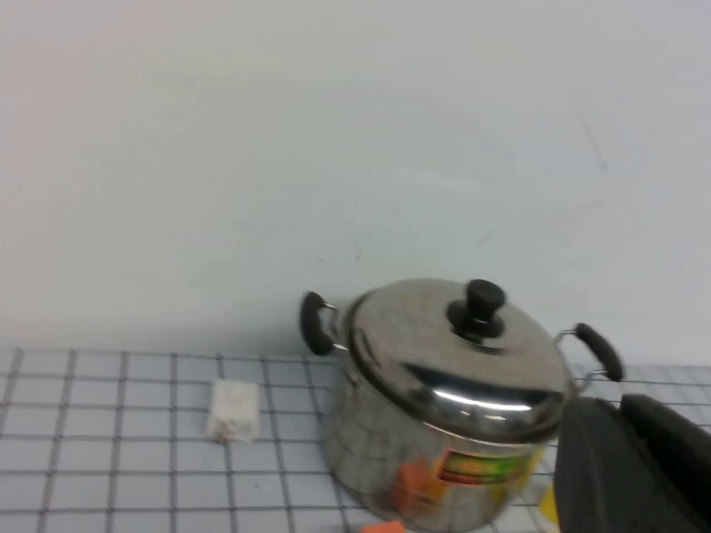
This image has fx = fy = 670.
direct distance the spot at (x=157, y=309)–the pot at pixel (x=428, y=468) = 13.1 inches
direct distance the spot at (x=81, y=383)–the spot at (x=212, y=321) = 5.8 inches
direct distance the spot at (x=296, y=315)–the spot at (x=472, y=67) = 12.6 inches
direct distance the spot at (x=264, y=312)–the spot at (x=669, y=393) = 21.5 inches
